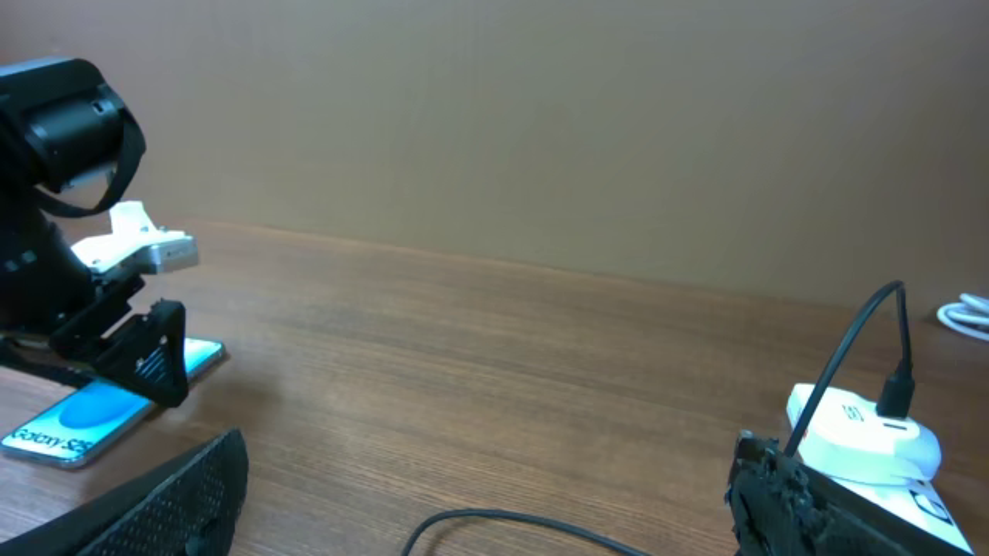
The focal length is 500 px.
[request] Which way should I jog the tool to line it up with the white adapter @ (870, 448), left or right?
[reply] Right, that's it.
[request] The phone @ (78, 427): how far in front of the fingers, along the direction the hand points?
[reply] Roughly 7.9 in.
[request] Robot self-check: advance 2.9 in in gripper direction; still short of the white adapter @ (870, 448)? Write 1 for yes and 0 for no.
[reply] 1
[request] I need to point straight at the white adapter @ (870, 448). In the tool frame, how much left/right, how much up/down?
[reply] Shift 8.6 in to the right and 5.4 in down.
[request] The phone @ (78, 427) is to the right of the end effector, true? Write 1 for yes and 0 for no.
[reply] 0
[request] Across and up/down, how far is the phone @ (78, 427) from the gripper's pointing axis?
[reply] The in-plane displacement from the gripper axis to the phone @ (78, 427) amounts to 11.5 in to the left and 6.7 in down.
